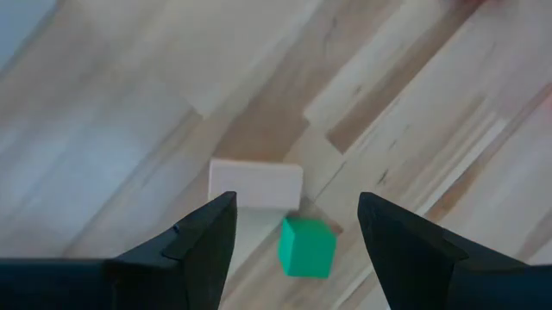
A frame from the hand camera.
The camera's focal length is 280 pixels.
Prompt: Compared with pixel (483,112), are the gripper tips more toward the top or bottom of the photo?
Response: The gripper tips are nearer the bottom of the photo than pixel (483,112).

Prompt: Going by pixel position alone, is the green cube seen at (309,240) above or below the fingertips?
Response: The green cube seen at (309,240) appears below the fingertips in the photo.

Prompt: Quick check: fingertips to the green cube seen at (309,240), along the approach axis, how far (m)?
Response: 0.055 meters.

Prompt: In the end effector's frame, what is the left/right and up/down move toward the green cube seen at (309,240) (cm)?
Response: The in-plane displacement from the gripper axis to the green cube seen at (309,240) amounts to 1.0 centimeters right and 5.7 centimeters down.

